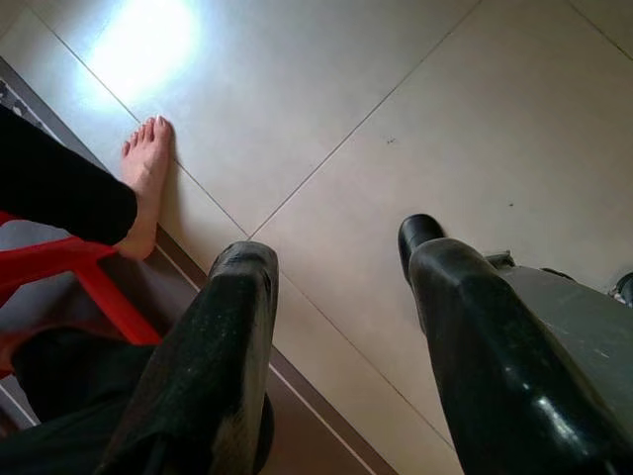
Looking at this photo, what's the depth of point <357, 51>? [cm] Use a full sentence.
Point <357, 51> is at a depth of 62.1 centimeters.
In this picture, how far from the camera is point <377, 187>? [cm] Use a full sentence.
Along the camera's viewing axis, point <377, 187> is 62.8 centimeters out.
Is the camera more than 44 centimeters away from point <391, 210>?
yes
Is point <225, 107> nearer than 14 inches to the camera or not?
no
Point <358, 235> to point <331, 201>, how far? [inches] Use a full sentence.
Point <358, 235> and point <331, 201> are 2.7 inches apart.
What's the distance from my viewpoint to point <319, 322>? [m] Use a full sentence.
The estimated depth of point <319, 322> from the camera is 0.651 meters.
